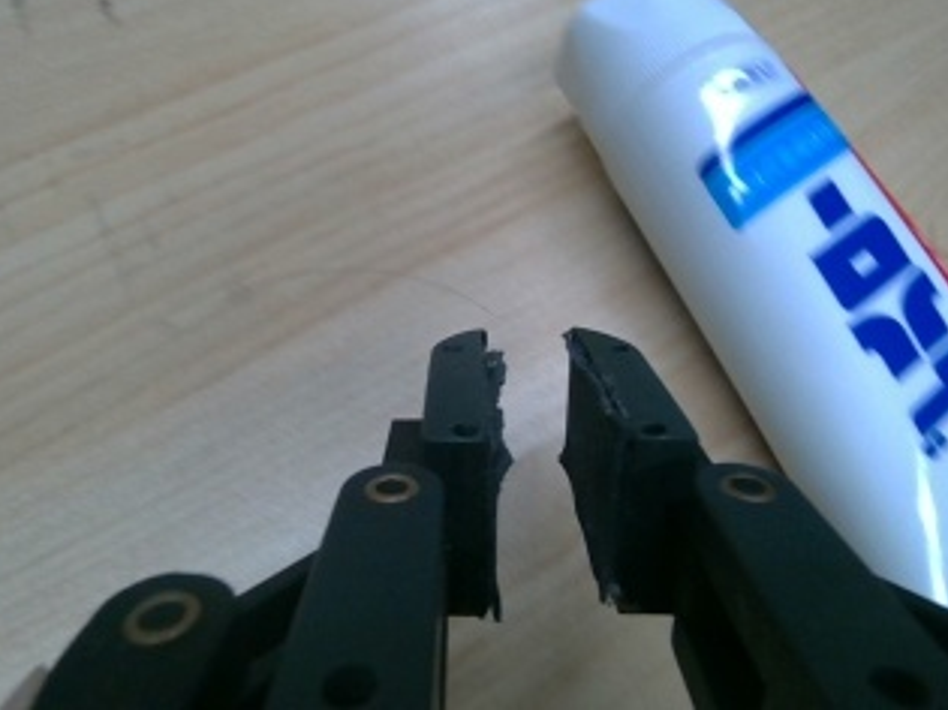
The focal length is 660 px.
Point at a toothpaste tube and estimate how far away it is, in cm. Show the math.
Location: (922, 437)
Endpoints: (735, 381), (918, 235)
Span in pixels = sqrt((918 - 735)**2 + (381 - 235)**2) = 234 px
Actual span ~ 4.1 cm
Depth = focal length * actual span / span in pixels = 660 * 4.1 / 234 = 11.6 cm
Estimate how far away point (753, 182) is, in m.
0.119
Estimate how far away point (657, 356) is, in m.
0.139
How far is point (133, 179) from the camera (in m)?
0.155
